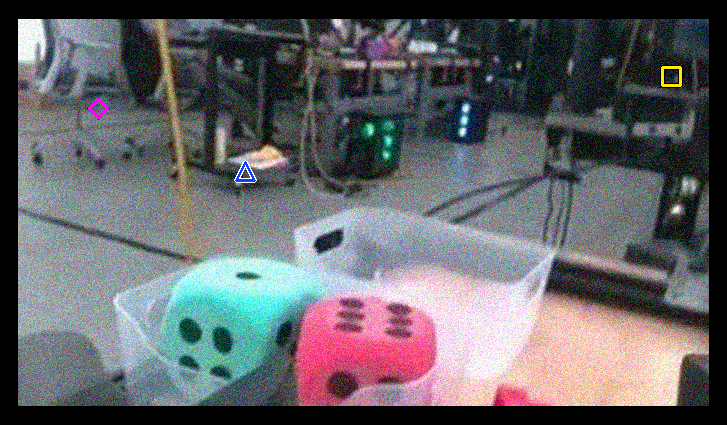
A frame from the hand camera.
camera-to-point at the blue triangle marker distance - 4.5 meters
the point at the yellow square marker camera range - 1.2 meters
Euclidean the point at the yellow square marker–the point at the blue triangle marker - 3.6 meters
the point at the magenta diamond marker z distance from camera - 5.9 meters
